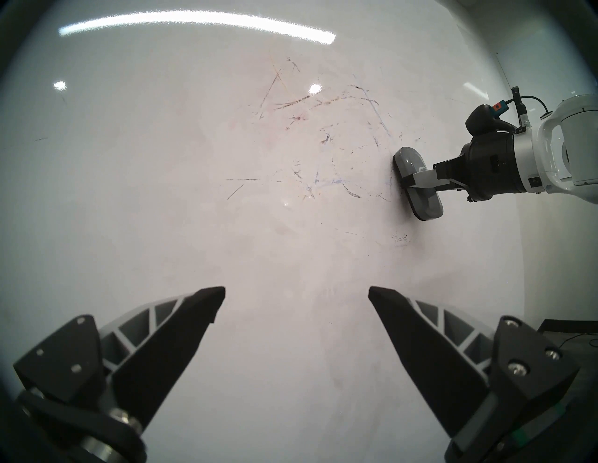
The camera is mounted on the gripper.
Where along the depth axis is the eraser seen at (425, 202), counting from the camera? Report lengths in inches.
13.0 in.
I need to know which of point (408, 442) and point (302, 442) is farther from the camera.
Point (408, 442).
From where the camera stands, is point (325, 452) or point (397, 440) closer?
Point (325, 452).
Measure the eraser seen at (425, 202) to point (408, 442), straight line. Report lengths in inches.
16.5 in.
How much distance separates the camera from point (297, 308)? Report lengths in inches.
10.9 in.
